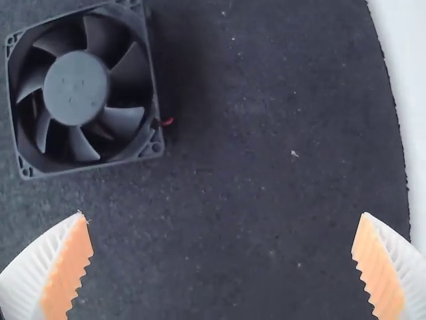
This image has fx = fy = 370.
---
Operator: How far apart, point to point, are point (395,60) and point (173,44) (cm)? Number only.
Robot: 14.8
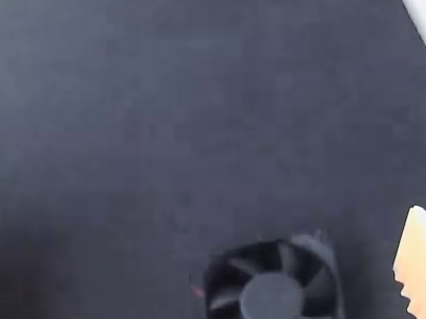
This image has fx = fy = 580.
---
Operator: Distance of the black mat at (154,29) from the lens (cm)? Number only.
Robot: 52.7
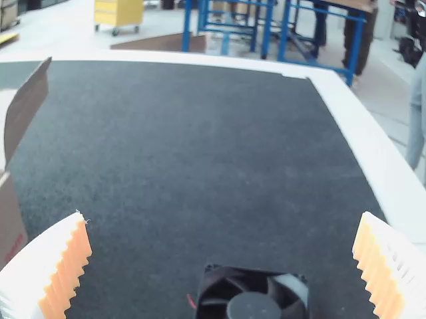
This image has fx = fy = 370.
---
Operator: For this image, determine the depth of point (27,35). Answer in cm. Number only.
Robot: 438.4
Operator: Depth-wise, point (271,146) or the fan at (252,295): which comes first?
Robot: fan at (252,295)
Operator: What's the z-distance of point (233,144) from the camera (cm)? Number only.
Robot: 57.2
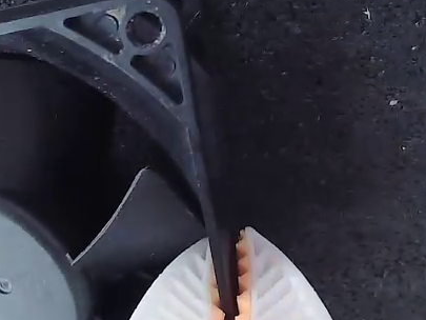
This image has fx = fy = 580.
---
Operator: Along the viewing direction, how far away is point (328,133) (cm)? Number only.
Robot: 11.1
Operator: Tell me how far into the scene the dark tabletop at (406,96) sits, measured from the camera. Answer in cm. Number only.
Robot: 10.7
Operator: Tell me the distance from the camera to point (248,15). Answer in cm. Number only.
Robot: 10.3
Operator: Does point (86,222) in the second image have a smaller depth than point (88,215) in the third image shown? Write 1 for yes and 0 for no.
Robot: 0
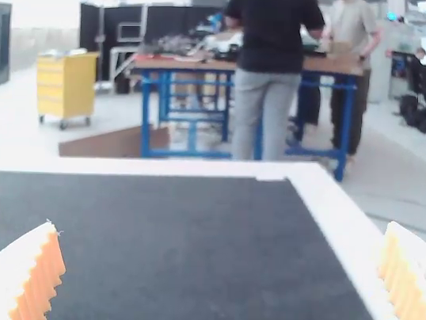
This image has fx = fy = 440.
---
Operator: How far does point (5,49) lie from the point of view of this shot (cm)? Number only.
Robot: 666.6
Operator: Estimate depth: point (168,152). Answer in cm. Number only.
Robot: 345.5
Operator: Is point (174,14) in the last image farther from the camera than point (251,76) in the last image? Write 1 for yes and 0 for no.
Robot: 1
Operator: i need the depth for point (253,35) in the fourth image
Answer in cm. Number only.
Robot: 10.4
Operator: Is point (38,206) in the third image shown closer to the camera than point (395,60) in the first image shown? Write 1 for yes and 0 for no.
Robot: 0
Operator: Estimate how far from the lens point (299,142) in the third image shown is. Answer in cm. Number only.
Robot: 60.4
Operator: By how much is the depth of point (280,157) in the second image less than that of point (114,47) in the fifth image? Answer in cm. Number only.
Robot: 617.9
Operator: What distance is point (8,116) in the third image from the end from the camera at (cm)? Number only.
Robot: 24.5
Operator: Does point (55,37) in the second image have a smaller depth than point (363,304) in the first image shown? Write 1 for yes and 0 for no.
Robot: 0
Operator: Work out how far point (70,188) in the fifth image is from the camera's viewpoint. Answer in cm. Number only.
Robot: 89.3
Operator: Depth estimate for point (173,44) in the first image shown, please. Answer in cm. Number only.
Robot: 21.3
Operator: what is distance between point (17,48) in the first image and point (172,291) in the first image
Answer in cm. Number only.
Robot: 19.2
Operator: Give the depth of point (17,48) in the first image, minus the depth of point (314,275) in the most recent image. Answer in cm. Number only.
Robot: -41.0
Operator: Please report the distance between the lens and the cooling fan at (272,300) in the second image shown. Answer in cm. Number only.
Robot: 38.0
